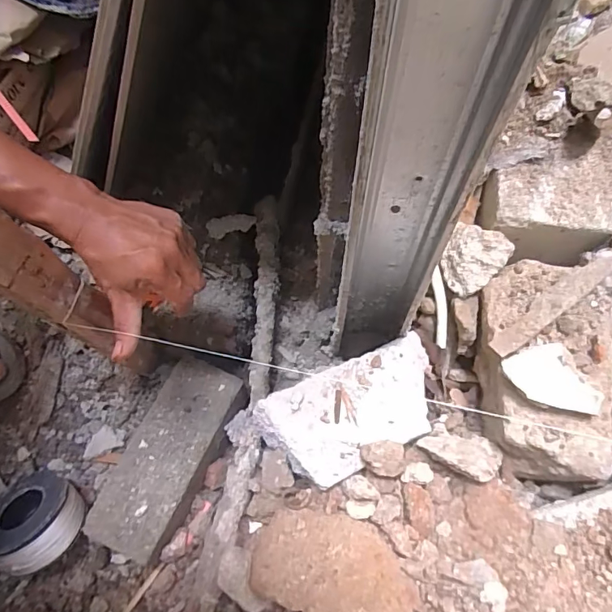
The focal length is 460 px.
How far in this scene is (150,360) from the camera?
0.557 meters

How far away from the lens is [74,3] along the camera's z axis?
0.525 metres

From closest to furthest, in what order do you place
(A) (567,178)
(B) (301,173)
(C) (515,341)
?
1. (C) (515,341)
2. (A) (567,178)
3. (B) (301,173)

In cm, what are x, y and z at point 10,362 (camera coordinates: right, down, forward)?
(-34.8, 6.7, 54.0)

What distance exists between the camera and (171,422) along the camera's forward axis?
1.608 ft

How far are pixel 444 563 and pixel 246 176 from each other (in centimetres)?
51.9

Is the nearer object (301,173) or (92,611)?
(92,611)

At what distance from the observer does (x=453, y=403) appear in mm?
486

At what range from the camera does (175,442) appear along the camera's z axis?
0.480m

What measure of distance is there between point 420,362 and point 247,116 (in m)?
0.470

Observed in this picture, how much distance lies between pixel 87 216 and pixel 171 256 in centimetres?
7.2

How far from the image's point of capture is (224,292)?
1.891 feet

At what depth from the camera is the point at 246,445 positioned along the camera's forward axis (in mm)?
458

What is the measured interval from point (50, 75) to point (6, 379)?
40.7cm

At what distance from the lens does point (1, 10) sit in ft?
1.708

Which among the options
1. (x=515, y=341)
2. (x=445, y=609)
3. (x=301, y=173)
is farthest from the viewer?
(x=301, y=173)

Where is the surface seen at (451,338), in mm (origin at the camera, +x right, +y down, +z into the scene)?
(156, 35, 498)

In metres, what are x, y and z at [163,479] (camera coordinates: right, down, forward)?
(-0.143, 0.173, 0.462)

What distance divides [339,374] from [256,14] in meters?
0.670

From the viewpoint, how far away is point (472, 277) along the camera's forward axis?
18.40 inches

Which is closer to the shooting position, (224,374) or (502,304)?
(502,304)

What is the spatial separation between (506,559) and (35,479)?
44.3 cm

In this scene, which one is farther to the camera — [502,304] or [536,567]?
[502,304]
